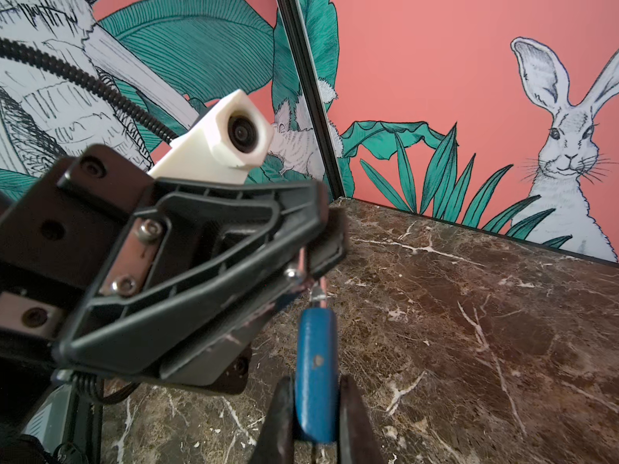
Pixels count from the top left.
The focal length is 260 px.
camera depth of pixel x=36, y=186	9 cm
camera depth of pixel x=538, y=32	35 cm
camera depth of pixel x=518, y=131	42 cm
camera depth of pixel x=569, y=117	37 cm
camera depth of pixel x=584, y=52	33 cm
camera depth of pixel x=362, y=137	68 cm
